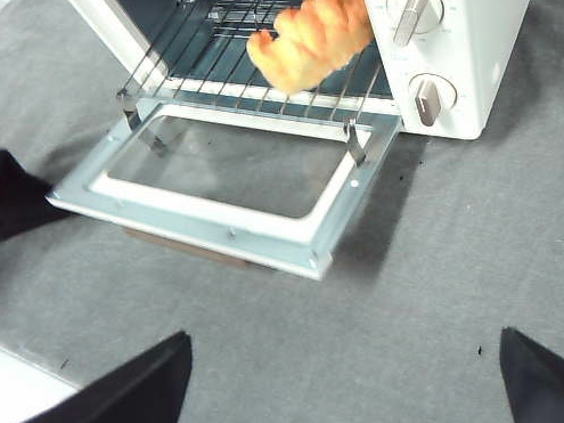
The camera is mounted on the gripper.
Are my finger tips less than 70 cm off from the bread? Answer yes or no.
Answer:
yes
